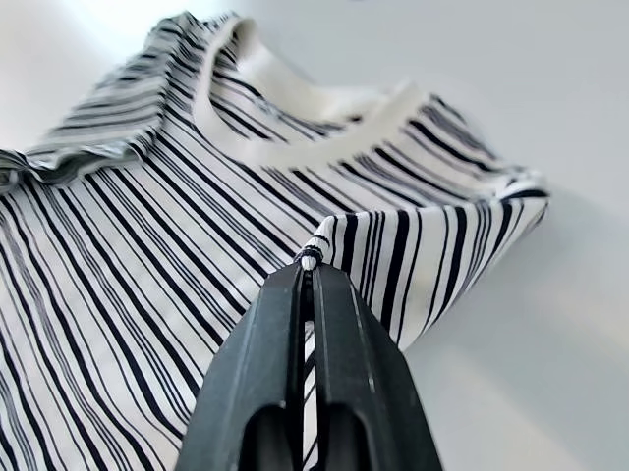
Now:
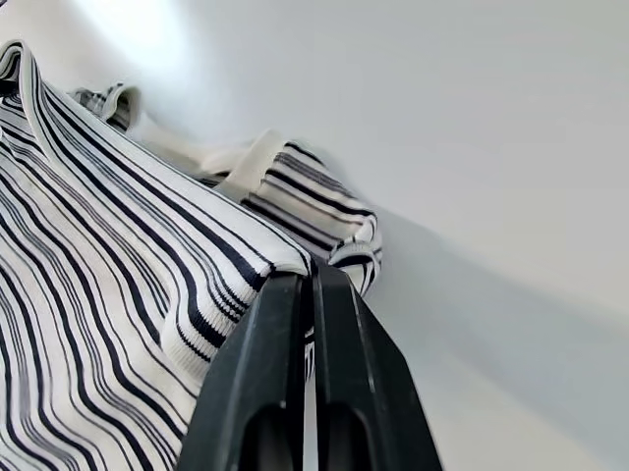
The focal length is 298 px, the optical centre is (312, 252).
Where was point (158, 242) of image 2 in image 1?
[180, 242]
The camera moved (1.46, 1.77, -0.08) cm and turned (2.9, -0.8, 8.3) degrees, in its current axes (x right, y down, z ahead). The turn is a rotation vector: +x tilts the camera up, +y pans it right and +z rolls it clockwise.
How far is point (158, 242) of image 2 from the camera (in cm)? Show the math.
In image 1: (180, 242)
Lens distortion: small
With the camera's turn undone = (180, 242) rotated by (-2.9, 0.8, -8.3) degrees = (186, 276)
Parallax in y = 276 - 242 = 34 px
Pixels from centre = 276 - 252 = 24 px
Depth = (focal length · move down - pixels from centre · move ahead) / parallax = (298 · 1.77 - 24 · (-0.08)) / 34 = (527.46 - (-1.92)) / 34 = 529.38 / 34 = 15.6 cm
